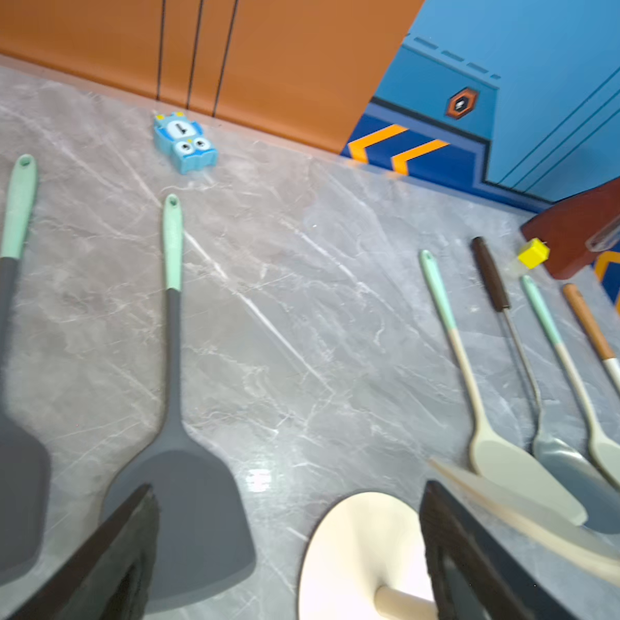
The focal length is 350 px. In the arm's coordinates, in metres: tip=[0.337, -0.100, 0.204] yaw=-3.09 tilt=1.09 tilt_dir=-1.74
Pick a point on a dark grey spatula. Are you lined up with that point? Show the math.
Dark grey spatula: pixel (192, 510)
Going straight down, the gripper lands at: (193, 527)
Error right in the image ≈ -0.002 m
Error up in the image ≈ 0.009 m
Image right, in the arm's axes = (cos(yaw), sin(yaw)) = (cos(-3.09), sin(-3.09)) = (-0.999, -0.052)
Image up, in the arm's axes = (-sin(yaw), cos(yaw)) = (0.052, -0.999)
Move = error right × image right + error up × image up = -0.002 × (-0.999, -0.052) + 0.009 × (0.052, -0.999) = (0.002, -0.009) m
Target = tip + move = (0.337, -0.100) + (0.002, -0.009) = (0.339, -0.109) m
Length of the move = √(0.002² + (-0.009)²) = 0.009 m
Lined up (within 0.02 m)? 0.009 < 0.02, so yes
